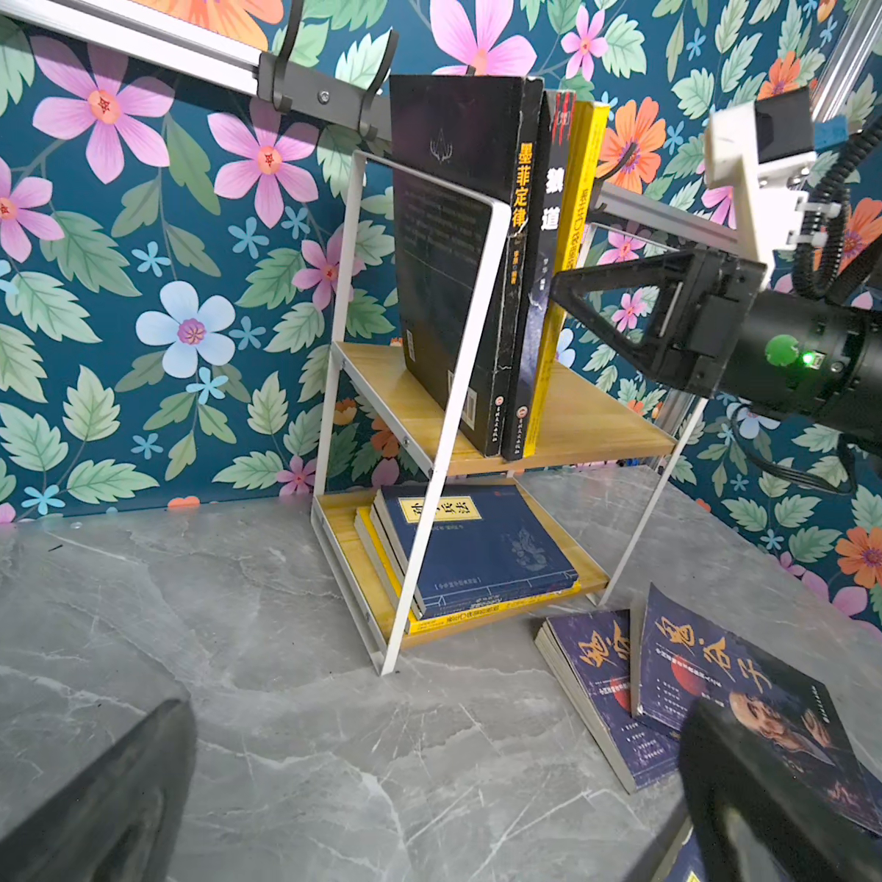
If someone said the yellow book at column 593, row 115 is farther from the camera than the navy book at column 583, row 641, would they be right or wrong? Format: JSON
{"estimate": "wrong"}
If the yellow book at column 593, row 115 gets towed away from the middle of the image, which side goes last, right or left? Format: JSON
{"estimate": "left"}
Scanning this photo from top to bottom, which do you reach first, the yellow book at column 593, row 115 or the navy book at column 583, row 641? Format: JSON
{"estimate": "the yellow book"}
Relative to the yellow book at column 593, row 115, does the navy book at column 583, row 641 belong to the background or the foreground of the shot? Format: JSON
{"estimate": "the background"}
If the yellow book at column 593, row 115 switched sides relative to the gripper, would it end up on the camera's left? Format: JSON
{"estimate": "yes"}
